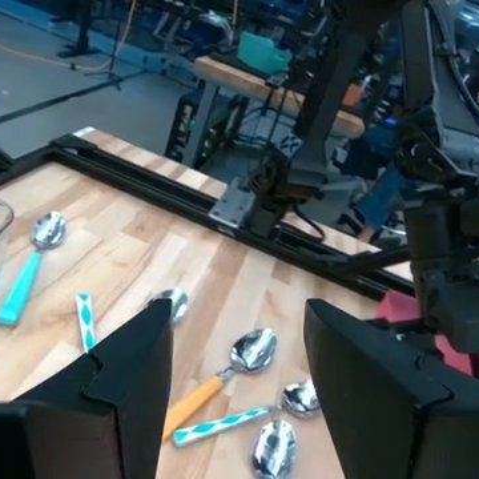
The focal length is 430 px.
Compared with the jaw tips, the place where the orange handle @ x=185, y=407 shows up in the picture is lower.
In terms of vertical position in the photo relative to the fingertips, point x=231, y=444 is further down.
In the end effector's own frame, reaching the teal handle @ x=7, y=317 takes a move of 19.6 centimetres left, 15.1 centimetres down and 26.5 centimetres forward.
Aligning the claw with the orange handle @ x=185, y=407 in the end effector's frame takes 2.4 centimetres left and 22.1 centimetres down.
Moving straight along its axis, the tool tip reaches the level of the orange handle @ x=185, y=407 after 22.3 centimetres.
